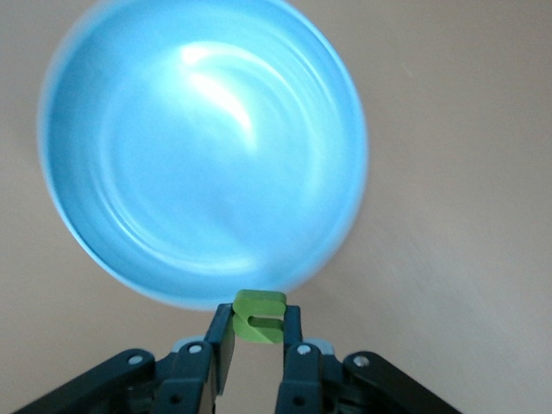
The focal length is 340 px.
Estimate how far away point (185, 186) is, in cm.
22.8
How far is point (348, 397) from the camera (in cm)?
10.6
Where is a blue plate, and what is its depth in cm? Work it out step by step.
Pixel: (202, 129)
Endpoints: (40, 154), (366, 154)
Span in the image = 366 - 40 = 326 px
True span ≈ 20.0 cm
Distance = focal length · true span / span in the image = 340 · 20.0 / 326 = 20.9 cm
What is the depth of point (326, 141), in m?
0.214
